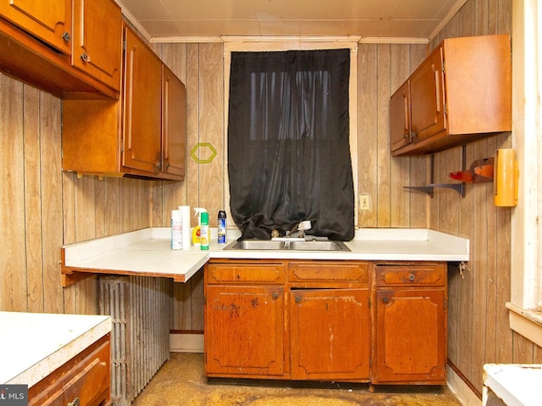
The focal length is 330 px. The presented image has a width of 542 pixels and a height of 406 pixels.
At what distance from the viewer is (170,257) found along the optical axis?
186 centimetres

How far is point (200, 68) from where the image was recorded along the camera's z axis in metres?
2.59

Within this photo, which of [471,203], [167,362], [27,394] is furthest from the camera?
[167,362]

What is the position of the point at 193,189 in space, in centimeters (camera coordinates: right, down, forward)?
(-61, -10, 260)

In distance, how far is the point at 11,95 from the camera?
1.32 meters

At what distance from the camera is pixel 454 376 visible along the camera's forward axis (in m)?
2.08

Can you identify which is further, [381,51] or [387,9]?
[381,51]

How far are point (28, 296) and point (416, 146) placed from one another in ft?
7.13

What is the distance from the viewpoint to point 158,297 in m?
2.22

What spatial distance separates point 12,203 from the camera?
133 cm

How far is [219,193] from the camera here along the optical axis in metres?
2.59

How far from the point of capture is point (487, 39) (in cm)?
157

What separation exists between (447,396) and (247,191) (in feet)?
6.02

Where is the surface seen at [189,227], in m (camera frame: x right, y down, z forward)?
(-0.53, 0.16, 2.16)

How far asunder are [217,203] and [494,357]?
1950 millimetres

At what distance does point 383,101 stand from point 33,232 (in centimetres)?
238

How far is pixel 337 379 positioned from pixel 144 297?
1.27 m

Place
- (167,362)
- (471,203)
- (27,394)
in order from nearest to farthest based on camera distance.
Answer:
1. (27,394)
2. (471,203)
3. (167,362)

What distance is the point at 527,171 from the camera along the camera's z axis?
4.72 feet

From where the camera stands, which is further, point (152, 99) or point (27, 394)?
point (152, 99)

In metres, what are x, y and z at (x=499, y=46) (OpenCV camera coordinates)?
(1.07, -0.73, 1.56)

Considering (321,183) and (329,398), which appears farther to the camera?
(321,183)

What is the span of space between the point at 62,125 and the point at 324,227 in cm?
175
